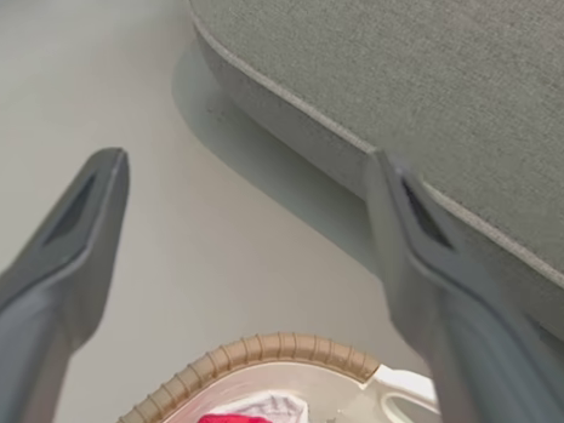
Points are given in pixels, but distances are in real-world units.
The spot at pixel (263, 233) is how far from the spot at pixel (398, 416)?
=> approx. 0.226 m
does the spot at pixel (360, 6) sit further than 0.5 m away from the lens
True or false?
=> false
Range to the spot at pixel (175, 343)?
=> approx. 0.404 m
Can you measure the spot at pixel (175, 343) to the spot at pixel (63, 132)?
=> approx. 0.205 m
If you measured straight from the spot at pixel (197, 55) to the spot at pixel (214, 373) with a ruler, what would you get?
=> approx. 0.399 m
Compare the depth of the spot at pixel (197, 55) and the spot at pixel (63, 132). Which is farther?
=> the spot at pixel (197, 55)
Under 0.8 m from the camera, the spot at pixel (263, 233)? True or false?
=> true
